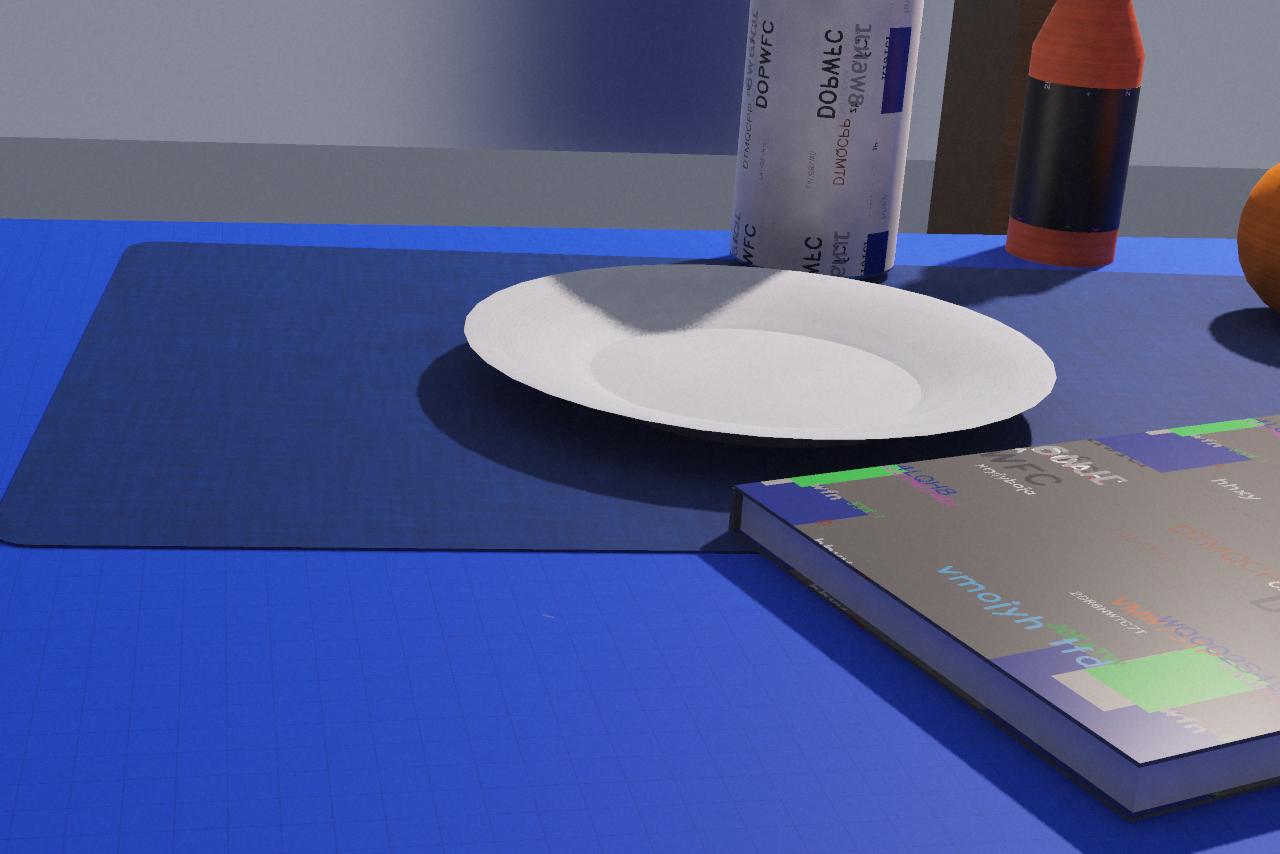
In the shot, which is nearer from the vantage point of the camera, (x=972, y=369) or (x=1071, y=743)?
(x=1071, y=743)

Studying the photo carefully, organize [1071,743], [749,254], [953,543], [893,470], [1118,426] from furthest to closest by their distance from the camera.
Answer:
1. [749,254]
2. [1118,426]
3. [893,470]
4. [953,543]
5. [1071,743]

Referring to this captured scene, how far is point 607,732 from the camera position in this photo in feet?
1.26

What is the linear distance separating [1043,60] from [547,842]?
52.2cm

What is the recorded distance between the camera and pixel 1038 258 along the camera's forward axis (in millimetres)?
796

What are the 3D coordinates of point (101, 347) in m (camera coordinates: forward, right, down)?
(0.599, -0.171, -0.025)

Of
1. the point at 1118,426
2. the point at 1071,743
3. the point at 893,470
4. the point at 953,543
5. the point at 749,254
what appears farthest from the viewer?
the point at 749,254

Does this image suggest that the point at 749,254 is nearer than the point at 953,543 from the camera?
No

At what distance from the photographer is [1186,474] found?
514 millimetres

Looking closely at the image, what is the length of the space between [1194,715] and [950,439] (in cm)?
19.9

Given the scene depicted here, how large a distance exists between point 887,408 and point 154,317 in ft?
0.81

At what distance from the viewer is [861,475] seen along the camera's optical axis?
49.7 cm

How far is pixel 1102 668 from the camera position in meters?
0.40

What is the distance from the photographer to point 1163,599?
0.43 metres

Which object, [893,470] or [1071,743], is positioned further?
[893,470]

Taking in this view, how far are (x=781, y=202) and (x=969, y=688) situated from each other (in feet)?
1.14

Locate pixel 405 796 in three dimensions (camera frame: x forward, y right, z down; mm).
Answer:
(355, -44, 70)

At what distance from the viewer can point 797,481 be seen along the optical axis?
19.26 inches

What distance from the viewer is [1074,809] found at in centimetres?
36.7

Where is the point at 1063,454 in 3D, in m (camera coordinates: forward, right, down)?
(0.523, 0.117, 0.008)

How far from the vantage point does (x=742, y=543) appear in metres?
0.48

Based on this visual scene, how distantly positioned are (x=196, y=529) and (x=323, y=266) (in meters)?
0.26

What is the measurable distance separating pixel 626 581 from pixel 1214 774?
14.7 cm
